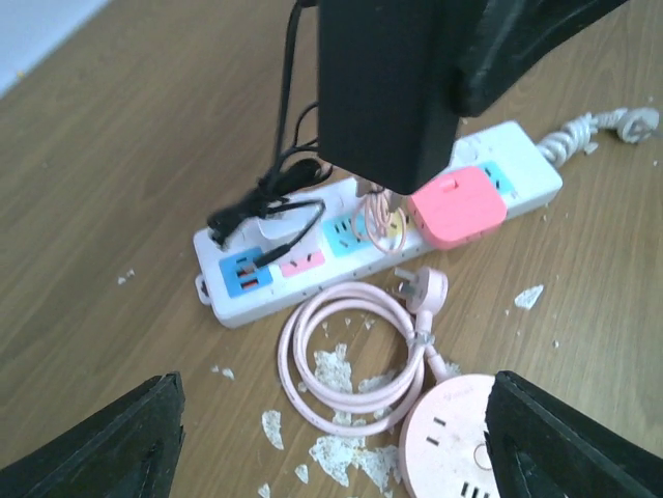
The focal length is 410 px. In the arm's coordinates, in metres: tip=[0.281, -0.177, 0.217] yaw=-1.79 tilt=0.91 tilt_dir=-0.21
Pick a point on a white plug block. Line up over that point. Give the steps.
White plug block: pixel (333, 256)
Going straight down, the gripper lands at: (340, 438)
Offset right in the image ≈ -0.003 m
Offset up in the image ≈ 0.125 m
Image right, in the arm's axes = (cos(yaw), sin(yaw)) = (cos(-1.79), sin(-1.79)) = (-0.217, -0.976)
Image up, in the arm's axes = (-sin(yaw), cos(yaw)) = (0.976, -0.217)
Move = offset right × image right + offset up × image up = -0.003 × (-0.217, -0.976) + 0.125 × (0.976, -0.217) = (0.123, -0.024) m
Goal = tip + move = (0.281, -0.177) + (0.123, -0.024) = (0.404, -0.201) m
Length of the move = √(0.123² + (-0.024)²) = 0.125 m
Lined up already (within 0.02 m)? 0.125 ≥ 0.02, so no
